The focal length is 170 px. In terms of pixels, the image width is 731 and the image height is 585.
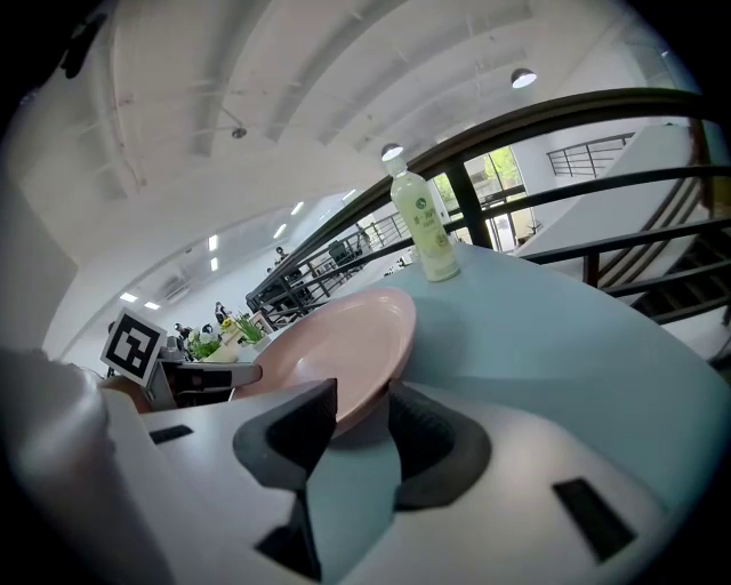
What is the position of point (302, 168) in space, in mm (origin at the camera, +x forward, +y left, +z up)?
(3243, 1404, 2874)

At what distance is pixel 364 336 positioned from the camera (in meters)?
0.185

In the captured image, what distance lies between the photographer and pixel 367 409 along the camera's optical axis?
0.103m

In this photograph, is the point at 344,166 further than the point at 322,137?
Yes

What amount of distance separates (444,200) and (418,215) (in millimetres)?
7720

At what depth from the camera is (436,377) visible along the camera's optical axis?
14.2 cm

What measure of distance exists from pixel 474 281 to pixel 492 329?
0.111 metres

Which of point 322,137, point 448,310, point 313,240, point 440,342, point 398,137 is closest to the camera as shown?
point 440,342

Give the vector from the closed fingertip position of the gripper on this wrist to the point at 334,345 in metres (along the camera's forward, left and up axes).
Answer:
(0.099, 0.030, -0.007)

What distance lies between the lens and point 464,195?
42.8 centimetres

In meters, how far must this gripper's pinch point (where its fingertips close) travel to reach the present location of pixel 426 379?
0.079

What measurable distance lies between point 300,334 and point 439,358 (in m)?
0.184

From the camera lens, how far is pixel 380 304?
0.199m

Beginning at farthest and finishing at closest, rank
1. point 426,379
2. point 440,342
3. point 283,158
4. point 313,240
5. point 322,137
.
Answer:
point 322,137 → point 283,158 → point 313,240 → point 440,342 → point 426,379

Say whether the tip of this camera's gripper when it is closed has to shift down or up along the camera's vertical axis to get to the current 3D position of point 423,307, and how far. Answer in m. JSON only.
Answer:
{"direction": "up", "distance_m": 0.035}

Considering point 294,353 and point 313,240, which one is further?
point 313,240

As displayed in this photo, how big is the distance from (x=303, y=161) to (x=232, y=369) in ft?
15.082

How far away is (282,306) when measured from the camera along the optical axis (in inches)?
121.61

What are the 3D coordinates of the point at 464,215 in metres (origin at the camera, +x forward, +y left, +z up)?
(0.460, -0.306, 0.249)

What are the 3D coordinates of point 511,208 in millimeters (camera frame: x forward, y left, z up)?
(372, -415, 249)

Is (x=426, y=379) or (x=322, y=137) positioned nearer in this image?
(x=426, y=379)

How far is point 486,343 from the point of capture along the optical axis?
144 millimetres

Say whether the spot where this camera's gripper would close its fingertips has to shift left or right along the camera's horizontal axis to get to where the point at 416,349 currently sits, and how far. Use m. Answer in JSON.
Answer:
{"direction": "right", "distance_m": 0.066}

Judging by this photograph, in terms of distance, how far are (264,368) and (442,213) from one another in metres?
7.937

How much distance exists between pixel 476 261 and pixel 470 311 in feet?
0.501

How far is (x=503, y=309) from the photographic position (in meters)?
0.164

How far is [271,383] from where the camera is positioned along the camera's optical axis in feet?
0.610
